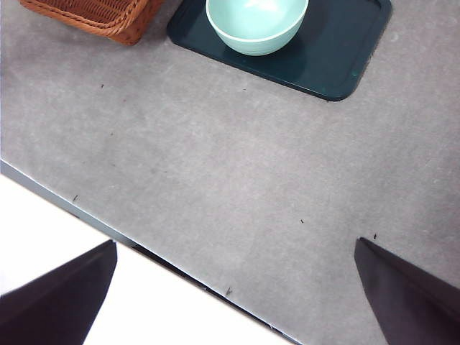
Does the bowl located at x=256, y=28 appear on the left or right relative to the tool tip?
Right.
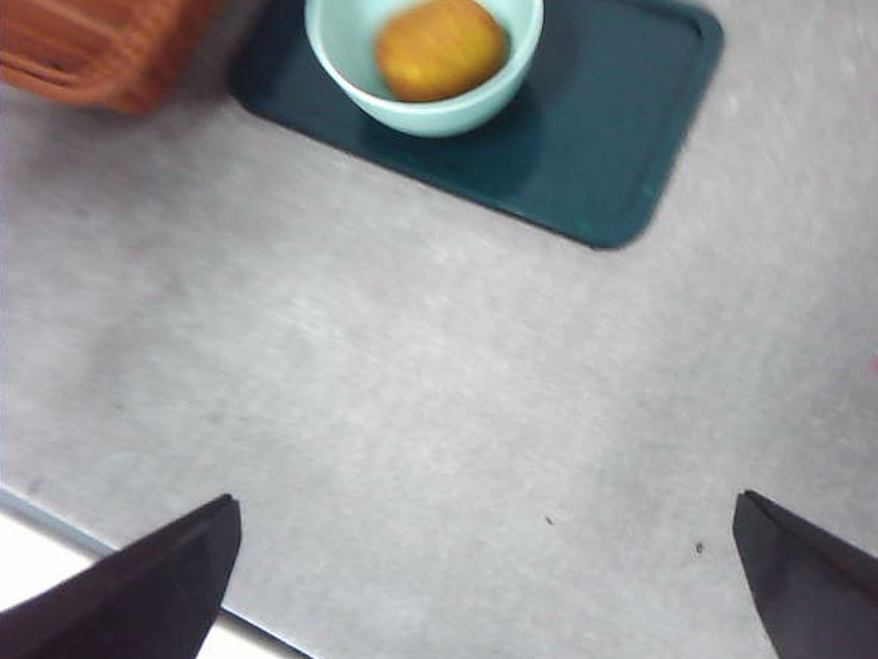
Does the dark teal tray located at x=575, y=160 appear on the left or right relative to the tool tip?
Right.
